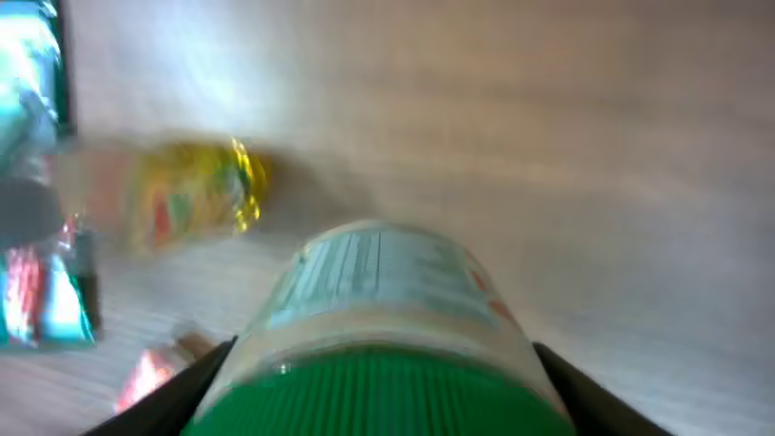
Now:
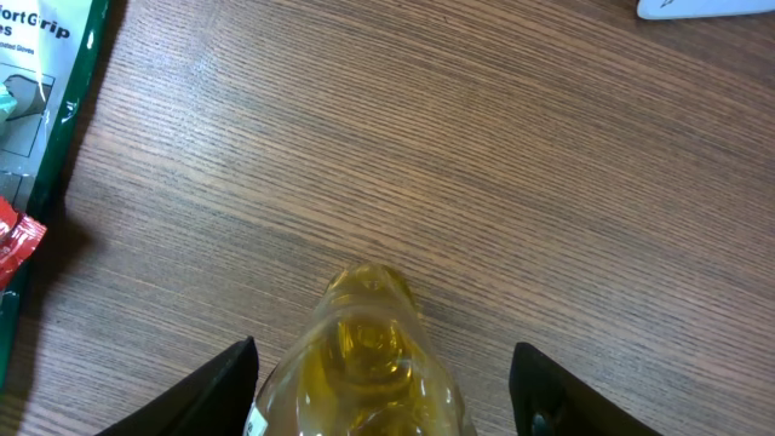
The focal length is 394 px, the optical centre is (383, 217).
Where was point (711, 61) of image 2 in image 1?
out of view
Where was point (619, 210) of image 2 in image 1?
[432, 58]
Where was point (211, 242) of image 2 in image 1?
hidden
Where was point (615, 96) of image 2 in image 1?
out of view
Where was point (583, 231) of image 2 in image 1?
[406, 83]
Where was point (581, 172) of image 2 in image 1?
[395, 36]
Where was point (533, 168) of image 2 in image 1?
[357, 44]
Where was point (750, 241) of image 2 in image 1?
[550, 54]
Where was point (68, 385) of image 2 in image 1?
[113, 266]
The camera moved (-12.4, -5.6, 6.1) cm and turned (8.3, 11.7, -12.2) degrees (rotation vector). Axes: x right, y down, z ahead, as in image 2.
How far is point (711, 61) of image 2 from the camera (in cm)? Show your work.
Match in image 1: out of view, so can't triangulate
Estimated depth ≈ 19.9 cm
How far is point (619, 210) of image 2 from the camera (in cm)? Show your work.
Match in image 1: (432, 58)
Lens distortion: small
Without the rotation = (432, 58) rotated by (-8.3, -11.7, 12.2) degrees = (376, 127)
Shift in x = 376 - 619 = -243 px
Pixels from centre = 376 - 383 = -7 px
Depth = (focal length × move right - pixels from centre × move ahead) / shift = (394 × (-12.4) - (-7) × 6.1) / (-243) = (-4885.6 - (-42.7)) / (-243) = -4842.9 / (-243) = 19.9 cm
